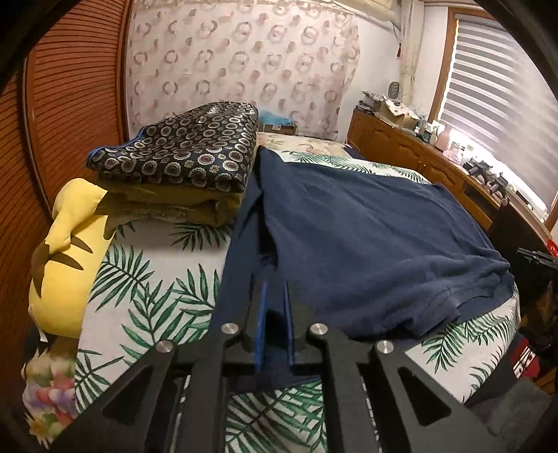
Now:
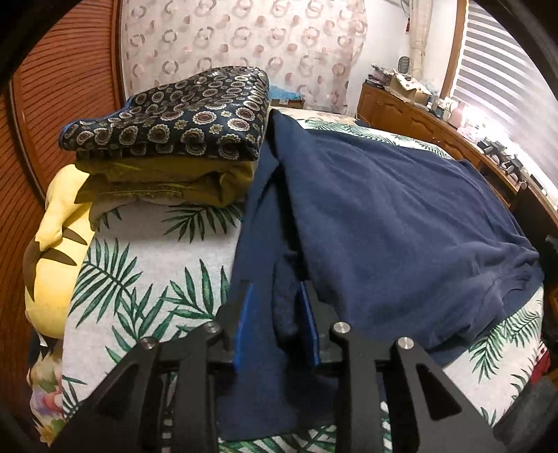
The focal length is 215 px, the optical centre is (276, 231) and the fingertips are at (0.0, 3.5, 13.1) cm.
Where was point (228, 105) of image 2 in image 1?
[223, 148]
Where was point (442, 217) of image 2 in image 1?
[403, 235]
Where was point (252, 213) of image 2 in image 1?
[239, 231]
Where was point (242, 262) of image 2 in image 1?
[230, 268]
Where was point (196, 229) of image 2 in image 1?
[196, 241]
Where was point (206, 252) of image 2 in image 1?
[204, 259]
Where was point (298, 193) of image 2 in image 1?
[274, 217]
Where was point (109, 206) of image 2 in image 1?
[125, 220]
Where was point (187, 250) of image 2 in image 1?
[189, 256]
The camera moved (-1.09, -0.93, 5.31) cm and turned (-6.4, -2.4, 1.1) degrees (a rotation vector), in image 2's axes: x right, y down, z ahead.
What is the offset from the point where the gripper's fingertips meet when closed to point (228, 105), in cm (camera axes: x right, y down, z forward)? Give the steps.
Same point in image 1: (223, 148)
Lens distortion: too large to triangulate
Depth by eye ≈ 13.6 cm
Right of the camera ≈ -3.6 cm
Down from the camera ≈ -9.3 cm
From the fingertips = (right, down, depth) − fingertips = (-3.6, -9.3, 13.6) − (0.0, 3.5, 13.1) = (-3.6, -12.8, 0.5) cm
Between the fingers? no
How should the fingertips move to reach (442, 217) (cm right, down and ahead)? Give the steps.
Same point in image 1: (403, 235)
Lens distortion: too large to triangulate
Depth by eye ≈ 19.3 cm
Right of the camera ≈ 19.0 cm
Down from the camera ≈ -1.6 cm
From the fingertips = (right, down, depth) − fingertips = (19.0, -1.6, 19.3) − (0.0, 3.5, 13.1) = (19.0, -5.1, 6.2) cm
Between the fingers? no
